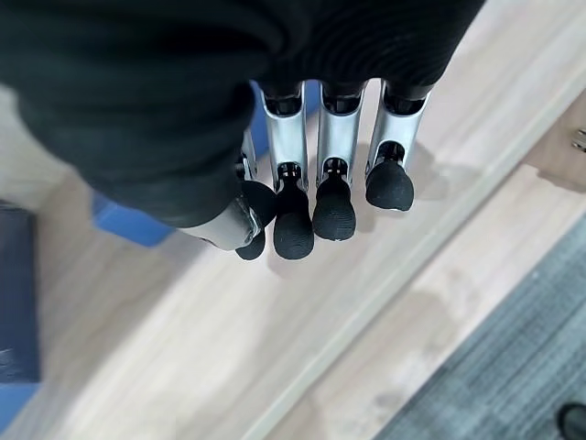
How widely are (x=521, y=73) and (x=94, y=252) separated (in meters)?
0.386

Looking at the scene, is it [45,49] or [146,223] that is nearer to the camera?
[45,49]

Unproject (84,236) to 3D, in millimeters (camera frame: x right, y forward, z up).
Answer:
(-217, 321, -2)

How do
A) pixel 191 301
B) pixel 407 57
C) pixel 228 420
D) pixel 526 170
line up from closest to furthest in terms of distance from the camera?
pixel 407 57 → pixel 228 420 → pixel 191 301 → pixel 526 170

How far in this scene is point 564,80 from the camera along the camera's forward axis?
16.8 centimetres

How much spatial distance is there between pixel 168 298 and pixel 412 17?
0.791 feet

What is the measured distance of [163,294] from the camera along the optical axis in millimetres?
248

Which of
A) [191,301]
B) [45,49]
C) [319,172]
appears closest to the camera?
[45,49]

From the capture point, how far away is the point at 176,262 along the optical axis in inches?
10.00

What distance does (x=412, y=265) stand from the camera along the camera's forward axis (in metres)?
0.178

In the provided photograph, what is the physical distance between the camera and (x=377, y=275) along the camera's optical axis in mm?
180

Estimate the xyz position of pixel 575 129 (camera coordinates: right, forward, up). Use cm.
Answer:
(38.1, 36.7, 13.4)

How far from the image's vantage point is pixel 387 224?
7.30 inches

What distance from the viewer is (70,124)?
0.150 feet

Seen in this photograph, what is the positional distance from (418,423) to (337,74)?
584mm

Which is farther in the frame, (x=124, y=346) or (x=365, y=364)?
(x=365, y=364)

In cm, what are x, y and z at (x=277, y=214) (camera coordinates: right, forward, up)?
(-0.1, 12.2, 0.8)

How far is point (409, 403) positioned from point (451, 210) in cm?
46.4

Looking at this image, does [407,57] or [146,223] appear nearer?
[407,57]

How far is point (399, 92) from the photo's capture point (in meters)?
0.103

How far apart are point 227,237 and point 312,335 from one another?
11.5 centimetres

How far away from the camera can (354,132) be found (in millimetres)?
126

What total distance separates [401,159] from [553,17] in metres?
0.169
